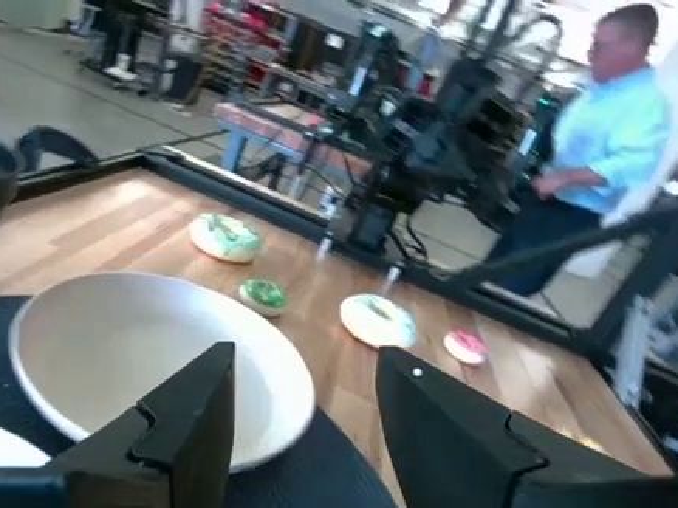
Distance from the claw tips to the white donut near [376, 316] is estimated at 43.0 centimeters.
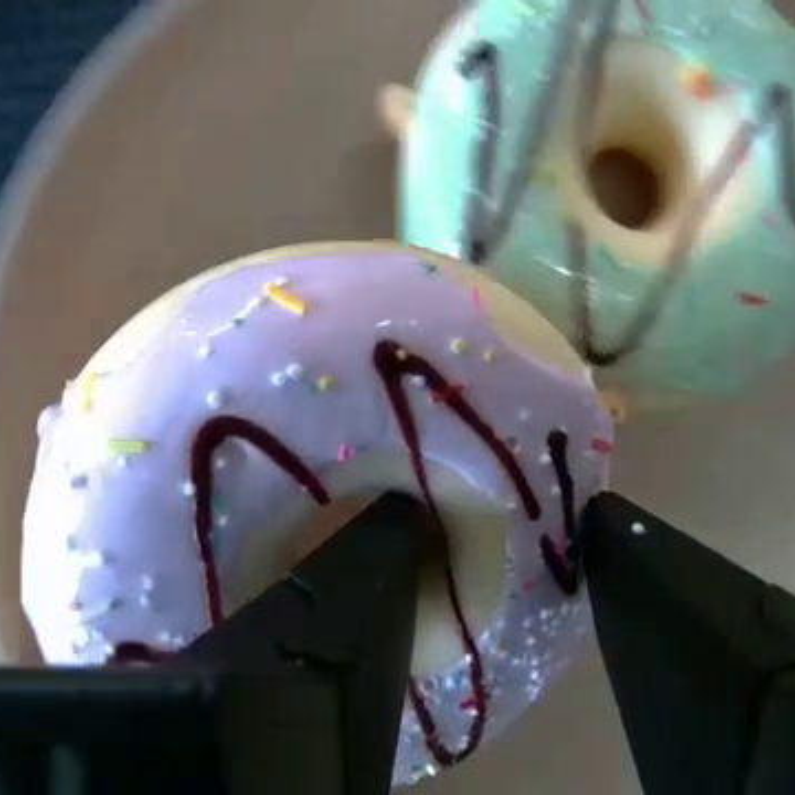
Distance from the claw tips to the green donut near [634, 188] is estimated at 6.7 centimeters.
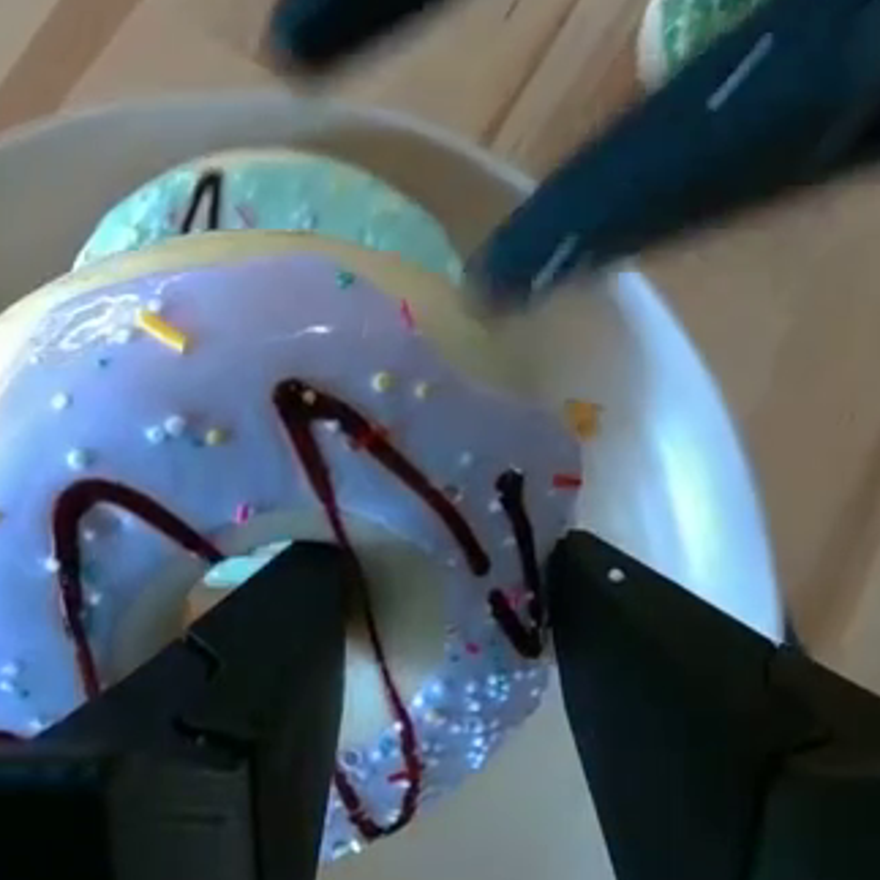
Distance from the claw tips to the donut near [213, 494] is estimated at 3.6 centimeters.
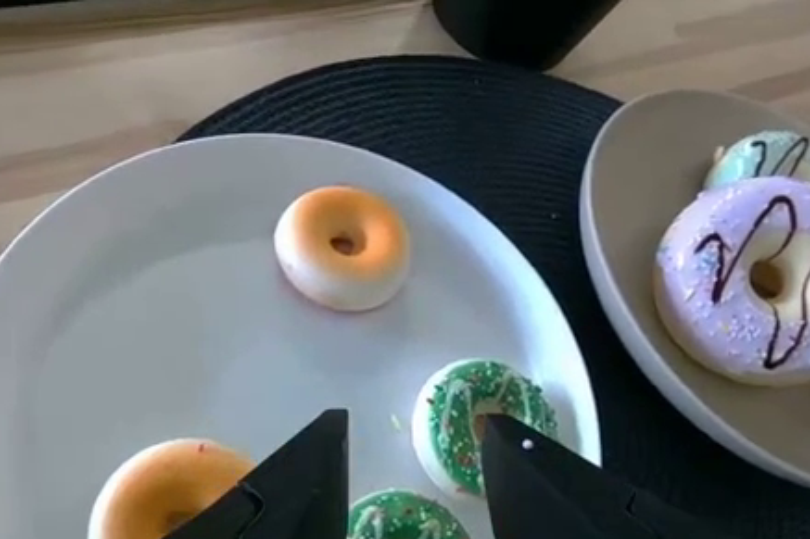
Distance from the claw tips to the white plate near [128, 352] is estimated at 12.5 centimeters.
